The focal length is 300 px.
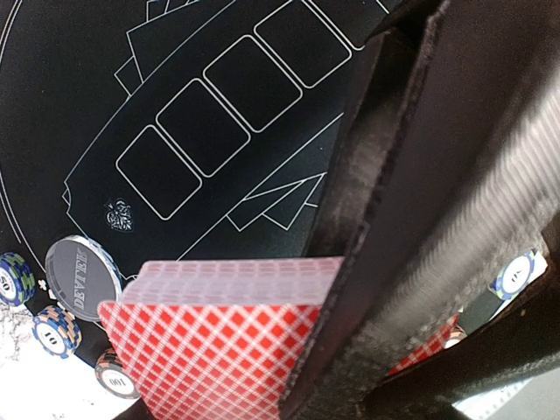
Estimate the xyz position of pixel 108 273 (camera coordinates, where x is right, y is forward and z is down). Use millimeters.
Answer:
(-109, 156, 35)

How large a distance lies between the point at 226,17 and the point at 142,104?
6.5 cm

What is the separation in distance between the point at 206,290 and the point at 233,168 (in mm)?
104

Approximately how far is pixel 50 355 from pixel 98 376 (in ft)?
0.247

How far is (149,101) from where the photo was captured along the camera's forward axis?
14.1cm

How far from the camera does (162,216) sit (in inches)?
6.20

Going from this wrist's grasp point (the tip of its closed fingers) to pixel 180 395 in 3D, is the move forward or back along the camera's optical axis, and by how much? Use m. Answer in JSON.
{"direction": "back", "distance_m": 0.032}

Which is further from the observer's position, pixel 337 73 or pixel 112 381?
pixel 112 381

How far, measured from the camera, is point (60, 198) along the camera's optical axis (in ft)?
0.495

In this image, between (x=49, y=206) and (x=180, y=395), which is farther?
(x=49, y=206)

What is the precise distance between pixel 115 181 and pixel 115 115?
0.124 feet

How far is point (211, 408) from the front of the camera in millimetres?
62

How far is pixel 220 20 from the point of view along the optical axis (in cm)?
13.1

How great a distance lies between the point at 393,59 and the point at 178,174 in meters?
0.129

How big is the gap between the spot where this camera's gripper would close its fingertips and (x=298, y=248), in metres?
0.081

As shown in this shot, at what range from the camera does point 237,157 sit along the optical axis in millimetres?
151

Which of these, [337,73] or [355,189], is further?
[337,73]

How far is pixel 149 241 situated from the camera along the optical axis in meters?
0.161

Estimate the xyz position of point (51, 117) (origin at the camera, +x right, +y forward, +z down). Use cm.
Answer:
(-14.6, 13.7, -6.1)

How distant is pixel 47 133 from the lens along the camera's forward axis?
5.50 inches

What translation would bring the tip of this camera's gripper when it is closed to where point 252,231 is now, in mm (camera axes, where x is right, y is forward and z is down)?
(-19, 69, -45)

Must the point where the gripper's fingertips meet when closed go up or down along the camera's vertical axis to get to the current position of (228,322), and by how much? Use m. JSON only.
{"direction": "up", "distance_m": 0.032}

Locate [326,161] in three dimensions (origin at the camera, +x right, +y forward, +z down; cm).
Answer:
(2.2, 15.4, -2.9)

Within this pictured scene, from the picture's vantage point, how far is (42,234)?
156mm

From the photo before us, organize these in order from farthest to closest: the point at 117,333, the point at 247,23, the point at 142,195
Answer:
the point at 142,195 > the point at 247,23 > the point at 117,333

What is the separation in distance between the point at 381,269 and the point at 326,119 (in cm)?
13.1

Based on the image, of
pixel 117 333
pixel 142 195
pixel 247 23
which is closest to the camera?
pixel 117 333
